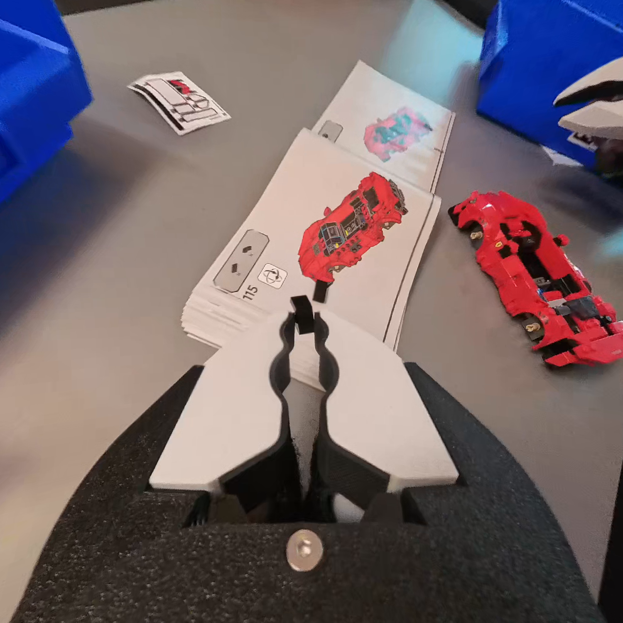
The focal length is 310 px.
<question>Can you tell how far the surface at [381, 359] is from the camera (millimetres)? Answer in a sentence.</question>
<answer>The distance between the lens and the surface at [381, 359] is 97 millimetres.</answer>
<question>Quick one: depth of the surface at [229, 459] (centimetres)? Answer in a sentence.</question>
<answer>Relative to the camera, the surface at [229, 459] sits at a depth of 6.5 centimetres.</answer>
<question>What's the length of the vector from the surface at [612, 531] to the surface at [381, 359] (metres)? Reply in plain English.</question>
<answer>Straight-line distance, the surface at [612, 531] to the surface at [381, 359]: 0.226 metres.</answer>
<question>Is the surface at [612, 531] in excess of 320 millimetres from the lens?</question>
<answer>Nope.</answer>
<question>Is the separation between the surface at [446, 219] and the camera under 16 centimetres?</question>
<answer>Nope.</answer>
